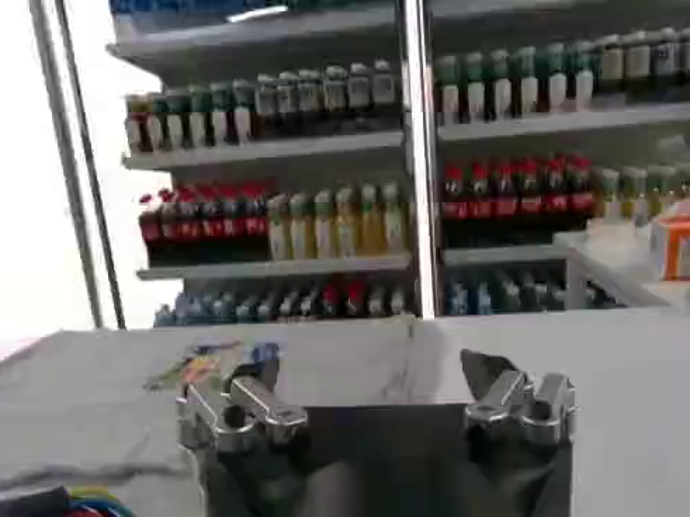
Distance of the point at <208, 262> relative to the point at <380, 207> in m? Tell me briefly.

Somewhere around 0.57 metres.

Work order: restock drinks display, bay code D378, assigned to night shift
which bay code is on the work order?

D378

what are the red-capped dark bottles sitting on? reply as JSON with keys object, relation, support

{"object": "red-capped dark bottles", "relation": "on", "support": "shelf"}

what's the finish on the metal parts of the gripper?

shiny, silvery metal

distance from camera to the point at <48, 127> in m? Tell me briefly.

2.19 metres.

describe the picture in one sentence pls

A robot gripper with two pairs of metal-tipped fingers is over a pale tabletop, with shelves full of bottled drinks behind it.

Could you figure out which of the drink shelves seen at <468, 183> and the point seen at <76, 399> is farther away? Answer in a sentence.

The more distant is the drink shelves.

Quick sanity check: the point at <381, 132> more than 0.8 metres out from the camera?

yes

